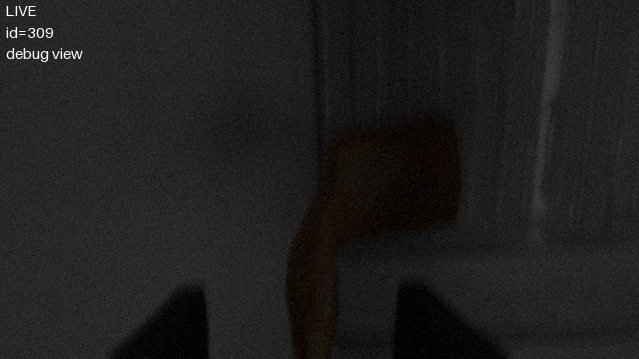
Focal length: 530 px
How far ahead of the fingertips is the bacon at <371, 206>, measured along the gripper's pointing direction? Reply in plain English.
Still 8.0 cm.

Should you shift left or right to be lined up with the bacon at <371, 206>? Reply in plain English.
Confirmed: right.

